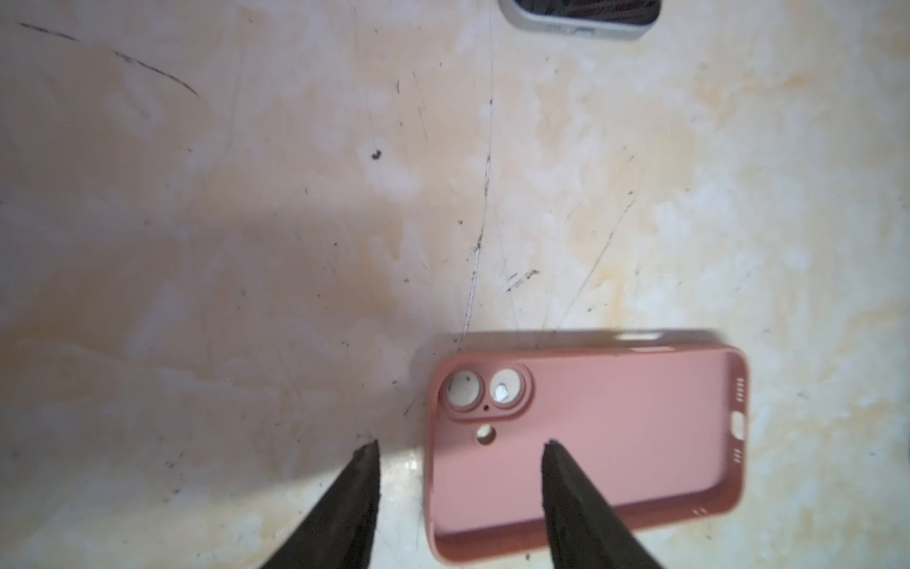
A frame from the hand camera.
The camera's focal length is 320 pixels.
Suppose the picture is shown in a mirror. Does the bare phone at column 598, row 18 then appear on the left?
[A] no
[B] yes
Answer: B
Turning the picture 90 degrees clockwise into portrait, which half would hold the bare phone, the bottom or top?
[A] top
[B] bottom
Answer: B
